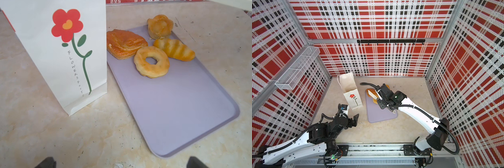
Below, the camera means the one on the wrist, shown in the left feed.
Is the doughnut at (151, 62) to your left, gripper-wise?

no

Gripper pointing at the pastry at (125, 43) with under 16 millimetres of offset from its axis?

no

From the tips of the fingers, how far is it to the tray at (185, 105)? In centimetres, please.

From the fingertips, the distance to the tray at (185, 105) comes to 30.6 centimetres.

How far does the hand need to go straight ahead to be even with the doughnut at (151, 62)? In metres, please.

Depth-wise, along the approach, the doughnut at (151, 62) lies in front of the fingers by 0.337 metres.

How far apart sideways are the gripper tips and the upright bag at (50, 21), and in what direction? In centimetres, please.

The lateral shift required before the jaws line up with the upright bag at (50, 21) is 7.5 centimetres to the left.

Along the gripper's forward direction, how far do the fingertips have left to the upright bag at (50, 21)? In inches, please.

In the pointing direction, the distance still to close between the jaws and the upright bag at (50, 21) is 4.0 inches.

